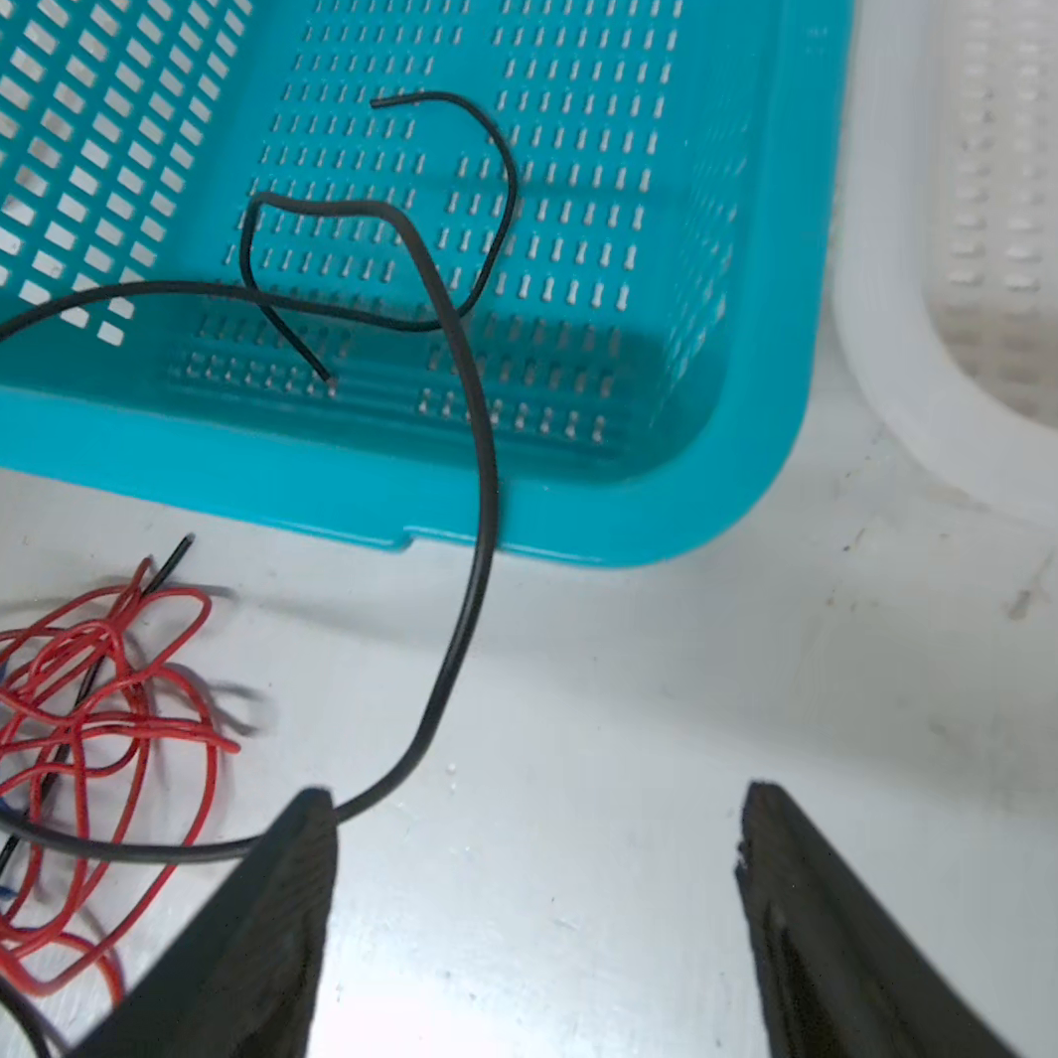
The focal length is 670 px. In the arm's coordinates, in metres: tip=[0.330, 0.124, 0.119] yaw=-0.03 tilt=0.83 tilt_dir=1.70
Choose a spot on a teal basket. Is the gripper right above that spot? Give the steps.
Teal basket: pixel (127, 42)
Going straight down, the gripper lands at: (598, 770)
Error right in the image ~ -0.167 m
Error up in the image ~ 0.236 m
Image right, in the arm's axes = (cos(yaw), sin(yaw)) = (cos(-0.03), sin(-0.03)) = (1.000, -0.030)
Image up, in the arm's axes = (-sin(yaw), cos(yaw)) = (0.030, 1.000)
Move = error right * image right + error up * image up = -0.167 * (1.000, -0.030) + 0.236 * (0.030, 1.000) = (-0.160, 0.241) m
Goal = tip + move = (0.330, 0.124) + (-0.160, 0.241) = (0.170, 0.365) m
Distance to move = sqrt((-0.160)**2 + 0.241**2) = 0.289 m
Lined up (within 0.02 m)? 0.289 >= 0.02, so no
